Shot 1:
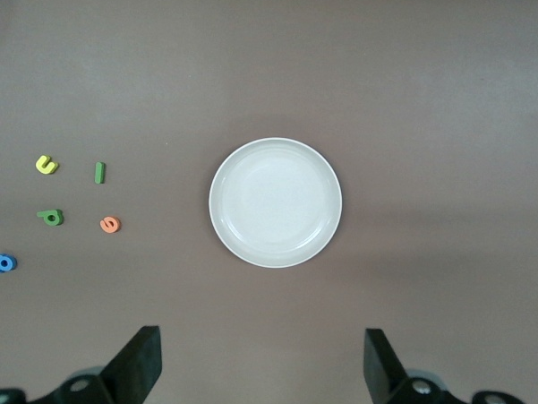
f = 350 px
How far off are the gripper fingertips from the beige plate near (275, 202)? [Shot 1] 381 mm
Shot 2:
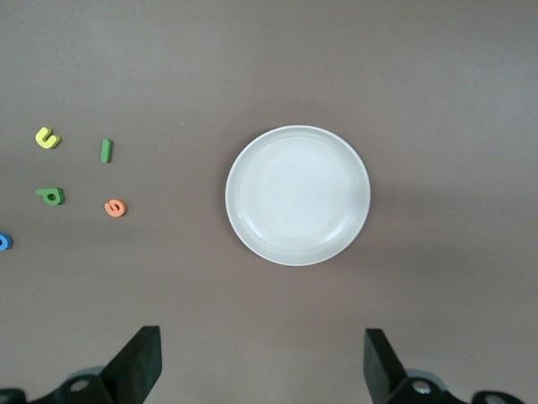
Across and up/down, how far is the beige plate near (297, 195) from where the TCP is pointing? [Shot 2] 27 mm right and 41 mm up
